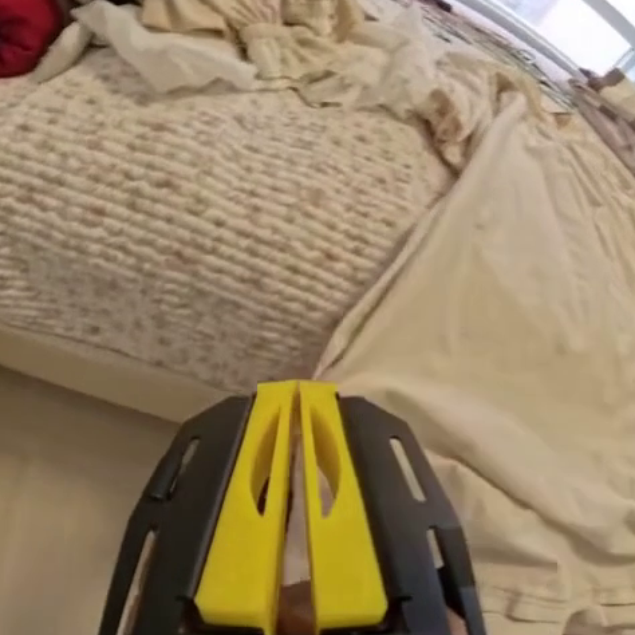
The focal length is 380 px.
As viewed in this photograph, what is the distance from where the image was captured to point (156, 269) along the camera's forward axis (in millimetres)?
238

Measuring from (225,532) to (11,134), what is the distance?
0.285 m

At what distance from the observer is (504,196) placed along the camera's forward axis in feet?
1.134

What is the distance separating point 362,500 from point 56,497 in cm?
75.9

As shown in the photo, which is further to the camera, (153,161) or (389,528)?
(153,161)

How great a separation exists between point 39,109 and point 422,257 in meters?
0.293

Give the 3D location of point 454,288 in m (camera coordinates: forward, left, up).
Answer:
(0.278, -0.104, 0.024)

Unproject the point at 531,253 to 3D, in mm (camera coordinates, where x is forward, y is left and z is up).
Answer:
(329, -202, 66)

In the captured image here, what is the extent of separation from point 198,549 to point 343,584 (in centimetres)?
2.9

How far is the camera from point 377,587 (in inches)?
2.24

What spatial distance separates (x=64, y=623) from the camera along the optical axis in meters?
0.441

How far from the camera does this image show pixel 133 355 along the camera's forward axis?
30.6 centimetres

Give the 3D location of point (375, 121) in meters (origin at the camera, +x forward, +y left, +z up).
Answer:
(0.320, -0.052, 0.178)

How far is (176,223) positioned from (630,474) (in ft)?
1.623

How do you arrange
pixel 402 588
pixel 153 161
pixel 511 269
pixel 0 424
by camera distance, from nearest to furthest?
pixel 402 588 → pixel 153 161 → pixel 511 269 → pixel 0 424

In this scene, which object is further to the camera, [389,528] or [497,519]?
[497,519]

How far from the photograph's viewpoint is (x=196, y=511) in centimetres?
7.0

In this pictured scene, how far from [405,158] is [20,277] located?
32.0cm

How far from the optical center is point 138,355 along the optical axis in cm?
30.4

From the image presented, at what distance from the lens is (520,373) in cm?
28.8

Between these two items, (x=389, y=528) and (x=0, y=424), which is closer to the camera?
(x=389, y=528)

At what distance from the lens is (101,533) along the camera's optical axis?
1.828 feet

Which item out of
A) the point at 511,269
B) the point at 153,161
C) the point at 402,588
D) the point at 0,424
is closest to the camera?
the point at 402,588
